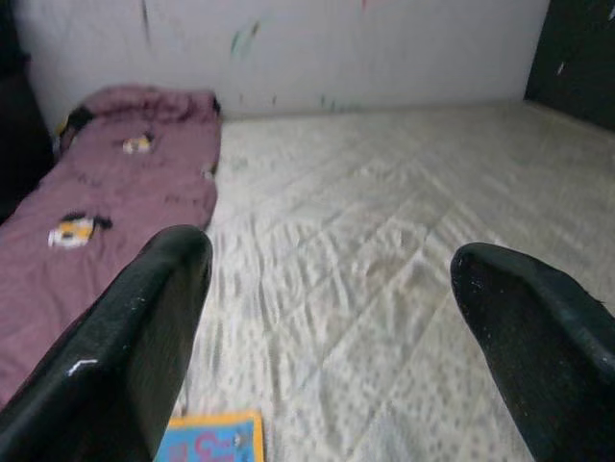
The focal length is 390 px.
less depth (the book at column 207, row 439 vs the spot at pixel column 394, row 326) = The book at column 207, row 439
the spot at pixel column 580, row 154 depth value = 1096 millimeters
the spot at pixel column 453, row 177 depth (from camera) = 975 millimeters
